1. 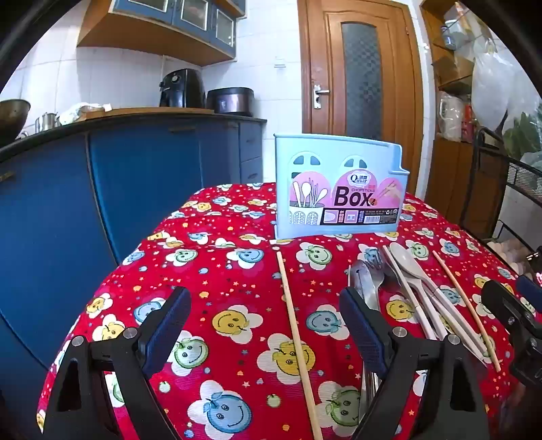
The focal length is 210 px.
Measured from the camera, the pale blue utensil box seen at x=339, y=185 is 23.6 centimetres away.
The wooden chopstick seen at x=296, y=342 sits 13.0 centimetres from the camera.
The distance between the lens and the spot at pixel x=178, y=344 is 12.8 centimetres.
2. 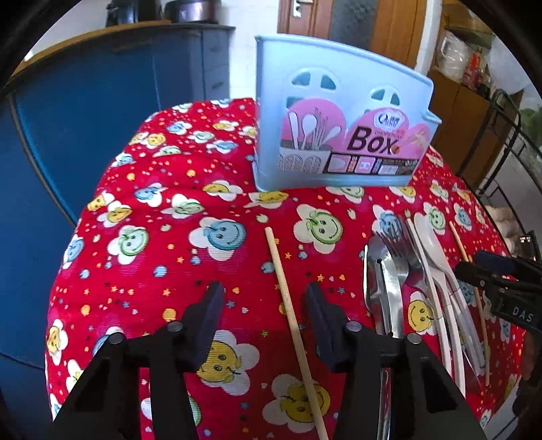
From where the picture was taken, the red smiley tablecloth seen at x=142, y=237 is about 14.1 centimetres away.
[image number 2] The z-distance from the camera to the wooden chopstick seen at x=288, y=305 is 11.8 centimetres.
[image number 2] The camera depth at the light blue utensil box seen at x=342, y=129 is 13.9 centimetres.
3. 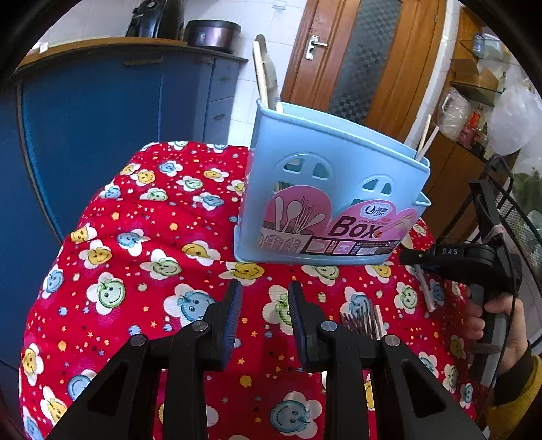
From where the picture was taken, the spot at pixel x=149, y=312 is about 12.8 centimetres away.
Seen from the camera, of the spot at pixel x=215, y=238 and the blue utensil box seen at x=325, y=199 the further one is the spot at pixel x=215, y=238.
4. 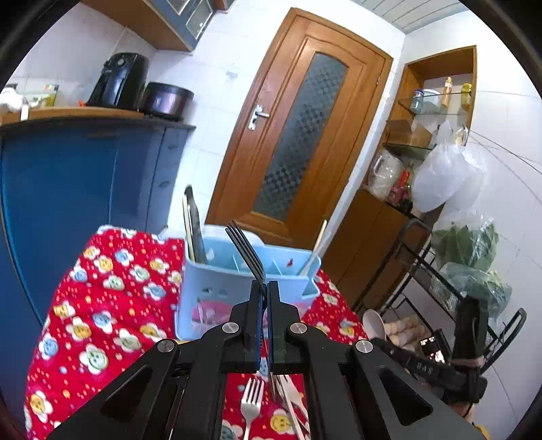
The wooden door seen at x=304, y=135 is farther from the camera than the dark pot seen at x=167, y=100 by 41.2 centimetres.
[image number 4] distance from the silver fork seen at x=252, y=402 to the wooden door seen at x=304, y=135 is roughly 141.6 centimetres
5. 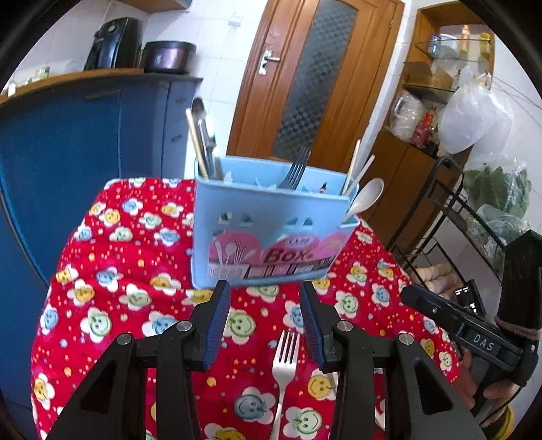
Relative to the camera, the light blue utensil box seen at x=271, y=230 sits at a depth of 18.9 centimetres.
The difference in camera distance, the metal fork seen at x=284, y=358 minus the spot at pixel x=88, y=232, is -5.1 centimetres.
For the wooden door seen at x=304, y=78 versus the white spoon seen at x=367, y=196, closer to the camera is the white spoon.
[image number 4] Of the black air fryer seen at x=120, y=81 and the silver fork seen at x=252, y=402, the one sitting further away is the black air fryer.
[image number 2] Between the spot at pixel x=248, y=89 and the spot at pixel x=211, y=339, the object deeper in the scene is the spot at pixel x=248, y=89.
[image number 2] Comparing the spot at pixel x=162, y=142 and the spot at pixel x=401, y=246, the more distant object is the spot at pixel x=162, y=142.
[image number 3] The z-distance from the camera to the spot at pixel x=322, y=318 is 8.5 centimetres.
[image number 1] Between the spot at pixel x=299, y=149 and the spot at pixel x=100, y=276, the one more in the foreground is the spot at pixel x=299, y=149.
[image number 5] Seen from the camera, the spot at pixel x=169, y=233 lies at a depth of 28.4 centimetres.
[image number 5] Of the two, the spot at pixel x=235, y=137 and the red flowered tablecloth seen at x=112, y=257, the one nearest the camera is the red flowered tablecloth seen at x=112, y=257.
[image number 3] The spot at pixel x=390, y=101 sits 94.9 centimetres from the camera.
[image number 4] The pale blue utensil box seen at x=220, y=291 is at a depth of 21.5 centimetres.
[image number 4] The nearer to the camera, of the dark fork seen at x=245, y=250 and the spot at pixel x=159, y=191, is the dark fork seen at x=245, y=250.
